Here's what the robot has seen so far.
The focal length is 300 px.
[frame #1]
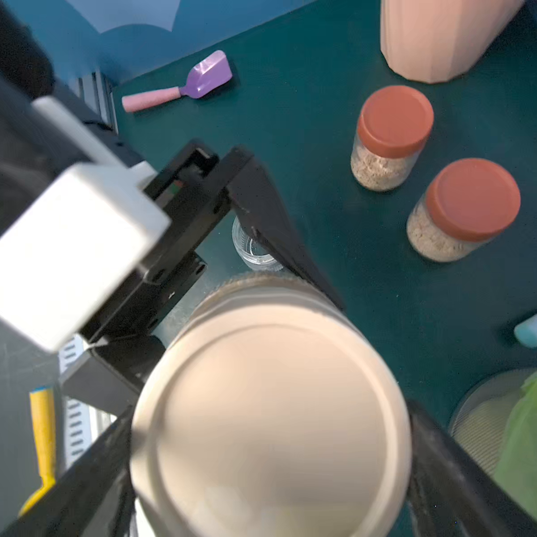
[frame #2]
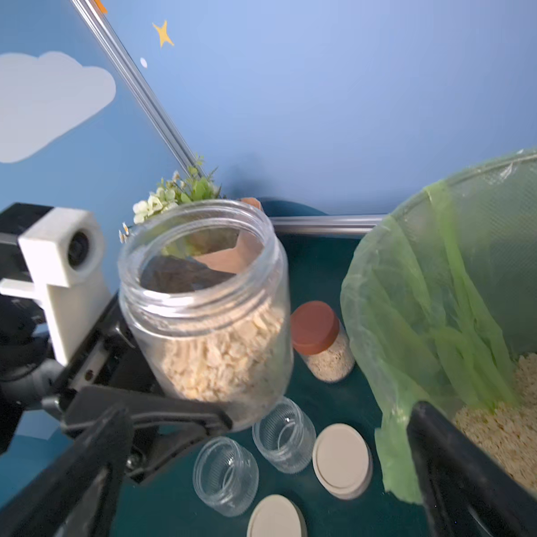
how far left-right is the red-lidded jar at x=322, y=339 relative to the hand right: 87mm
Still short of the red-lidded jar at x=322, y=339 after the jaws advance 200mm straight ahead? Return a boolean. true
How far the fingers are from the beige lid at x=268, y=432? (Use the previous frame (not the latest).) around 12mm
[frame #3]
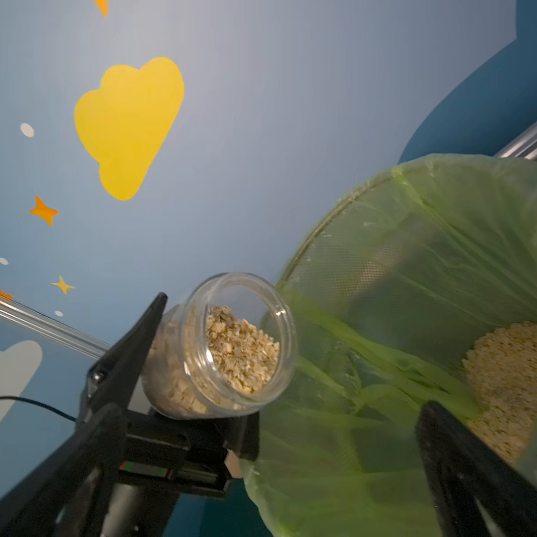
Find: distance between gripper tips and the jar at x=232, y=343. around 96mm
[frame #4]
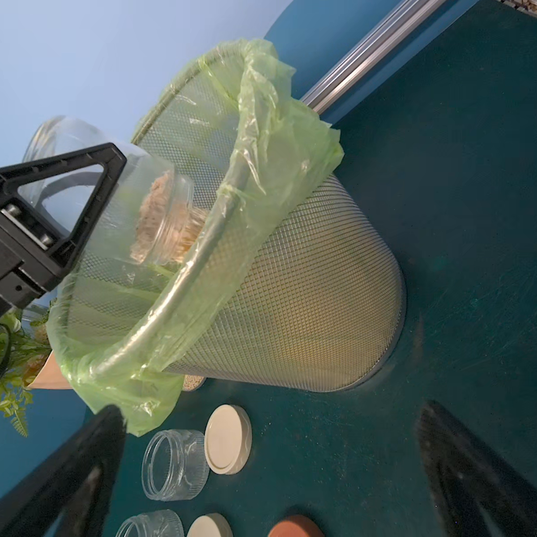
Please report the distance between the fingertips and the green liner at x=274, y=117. around 132mm
